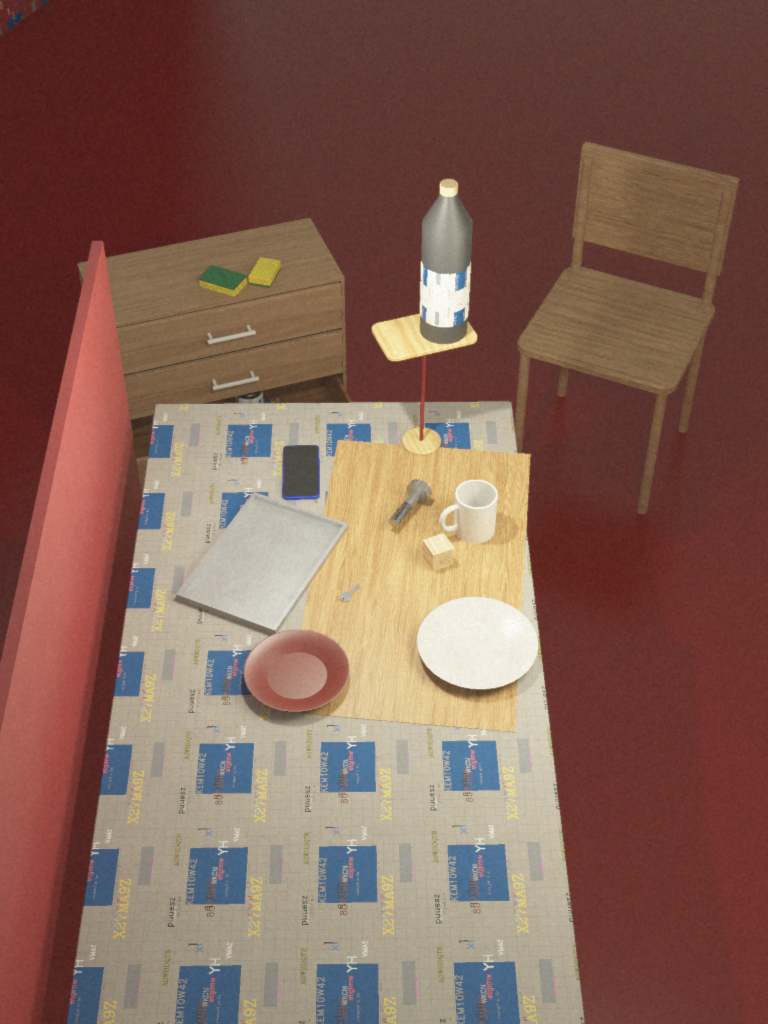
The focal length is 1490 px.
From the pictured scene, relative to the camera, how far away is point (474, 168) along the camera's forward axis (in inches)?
213.69

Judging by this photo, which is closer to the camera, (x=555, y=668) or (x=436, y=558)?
(x=436, y=558)

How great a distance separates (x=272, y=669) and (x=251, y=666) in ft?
0.121

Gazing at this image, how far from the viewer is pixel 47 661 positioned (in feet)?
7.370

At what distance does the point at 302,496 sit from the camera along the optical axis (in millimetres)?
2820

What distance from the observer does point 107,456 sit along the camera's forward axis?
2.788m

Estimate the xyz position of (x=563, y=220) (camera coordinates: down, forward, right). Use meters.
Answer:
(-1.016, 5.188, 0.625)

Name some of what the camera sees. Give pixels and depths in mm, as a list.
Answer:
- phone (301, 472): 2867 mm
- bottle (445, 268): 2603 mm

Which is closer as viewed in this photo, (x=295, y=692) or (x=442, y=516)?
(x=295, y=692)

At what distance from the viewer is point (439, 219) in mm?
2553

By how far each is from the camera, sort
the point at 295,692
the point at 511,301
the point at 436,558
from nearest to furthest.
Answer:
the point at 295,692
the point at 436,558
the point at 511,301

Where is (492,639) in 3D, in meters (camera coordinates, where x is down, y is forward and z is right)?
(0.220, 2.571, 0.187)

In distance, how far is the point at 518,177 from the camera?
17.669ft

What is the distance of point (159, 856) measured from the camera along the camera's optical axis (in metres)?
2.267

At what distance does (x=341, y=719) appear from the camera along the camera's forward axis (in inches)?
96.59

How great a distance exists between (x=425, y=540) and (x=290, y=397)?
4.696 ft

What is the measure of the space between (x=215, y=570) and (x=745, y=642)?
1685mm

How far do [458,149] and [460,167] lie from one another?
125mm
